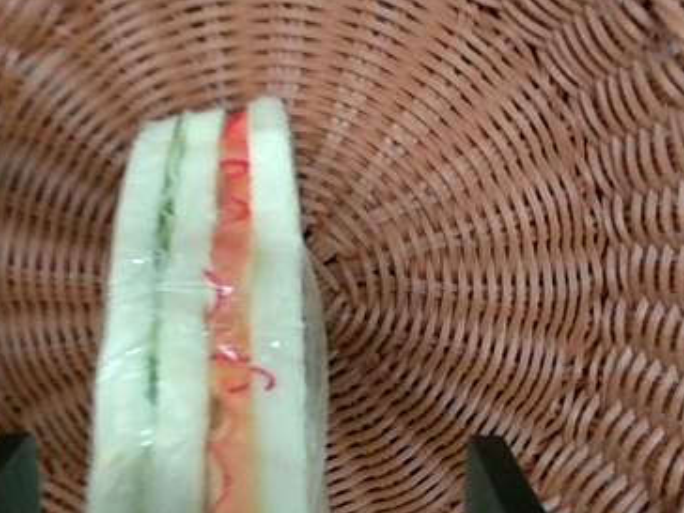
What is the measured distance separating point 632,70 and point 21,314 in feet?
0.69

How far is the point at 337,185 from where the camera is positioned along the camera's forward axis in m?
0.24

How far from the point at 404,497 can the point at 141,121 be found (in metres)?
0.16

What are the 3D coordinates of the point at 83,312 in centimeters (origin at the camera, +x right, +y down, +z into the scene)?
(-8.8, 1.9, 24.6)

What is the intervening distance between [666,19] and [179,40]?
141 mm

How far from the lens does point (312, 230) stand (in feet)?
0.79

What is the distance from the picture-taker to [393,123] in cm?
23.4

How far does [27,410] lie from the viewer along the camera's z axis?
25.6cm

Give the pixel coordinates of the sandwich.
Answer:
[211, 393]

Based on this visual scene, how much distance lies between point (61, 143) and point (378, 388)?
135 mm

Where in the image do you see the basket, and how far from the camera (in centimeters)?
(607, 128), 23.1 centimeters

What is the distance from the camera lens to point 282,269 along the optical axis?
0.595 feet

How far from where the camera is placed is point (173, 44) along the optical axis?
0.23 m

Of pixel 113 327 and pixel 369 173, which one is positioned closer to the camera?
pixel 113 327

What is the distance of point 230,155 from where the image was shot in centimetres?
19.8

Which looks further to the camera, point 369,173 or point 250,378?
point 369,173

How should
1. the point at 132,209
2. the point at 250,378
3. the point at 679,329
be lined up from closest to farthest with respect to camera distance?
1. the point at 250,378
2. the point at 132,209
3. the point at 679,329

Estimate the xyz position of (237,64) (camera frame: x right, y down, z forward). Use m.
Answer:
(-0.033, -0.061, 0.229)

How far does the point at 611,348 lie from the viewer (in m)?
0.25
